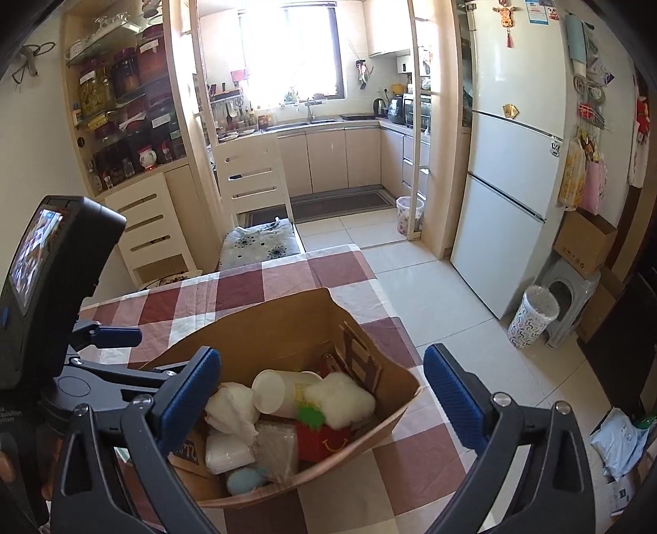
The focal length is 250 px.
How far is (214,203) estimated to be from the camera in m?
1.23

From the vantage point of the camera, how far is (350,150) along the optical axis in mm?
2346

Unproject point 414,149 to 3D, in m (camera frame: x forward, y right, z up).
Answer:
(1.440, 0.605, 0.819)

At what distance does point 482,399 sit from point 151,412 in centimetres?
11.3

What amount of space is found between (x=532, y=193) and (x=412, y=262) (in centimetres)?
98.6

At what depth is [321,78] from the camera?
7.495 feet

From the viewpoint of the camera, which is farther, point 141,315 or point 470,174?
point 470,174

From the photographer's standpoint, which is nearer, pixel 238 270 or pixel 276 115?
pixel 238 270

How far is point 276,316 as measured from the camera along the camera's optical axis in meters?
0.27

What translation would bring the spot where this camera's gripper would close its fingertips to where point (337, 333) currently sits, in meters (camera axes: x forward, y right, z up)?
(0.157, 0.016, -0.032)

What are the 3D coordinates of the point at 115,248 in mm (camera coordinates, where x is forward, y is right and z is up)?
(1089, -1194, 150)

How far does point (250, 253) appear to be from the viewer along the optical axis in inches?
45.75

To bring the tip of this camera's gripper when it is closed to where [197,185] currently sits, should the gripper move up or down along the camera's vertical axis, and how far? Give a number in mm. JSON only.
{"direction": "up", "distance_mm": 458}

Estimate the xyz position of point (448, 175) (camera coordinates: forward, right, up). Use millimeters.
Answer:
(1321, 769, 602)

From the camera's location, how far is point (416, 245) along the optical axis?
1817 millimetres

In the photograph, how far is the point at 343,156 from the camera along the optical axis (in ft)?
7.79

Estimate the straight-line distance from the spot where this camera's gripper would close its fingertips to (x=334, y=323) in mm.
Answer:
149

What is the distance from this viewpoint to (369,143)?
2.32 m

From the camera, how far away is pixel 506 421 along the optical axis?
5.3cm

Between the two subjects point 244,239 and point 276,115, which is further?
point 276,115

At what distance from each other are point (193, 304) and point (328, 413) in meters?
0.40

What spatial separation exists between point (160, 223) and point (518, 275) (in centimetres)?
177.2

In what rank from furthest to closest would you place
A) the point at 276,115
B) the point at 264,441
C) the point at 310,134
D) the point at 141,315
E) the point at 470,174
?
the point at 276,115 > the point at 310,134 > the point at 470,174 > the point at 141,315 > the point at 264,441

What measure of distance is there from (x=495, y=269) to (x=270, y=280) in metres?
1.24

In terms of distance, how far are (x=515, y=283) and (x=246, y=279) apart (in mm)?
1264

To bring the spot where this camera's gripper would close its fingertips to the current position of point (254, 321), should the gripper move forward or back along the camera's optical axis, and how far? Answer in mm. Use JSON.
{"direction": "forward", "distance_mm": 134}

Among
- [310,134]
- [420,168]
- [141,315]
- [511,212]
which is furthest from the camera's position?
[310,134]
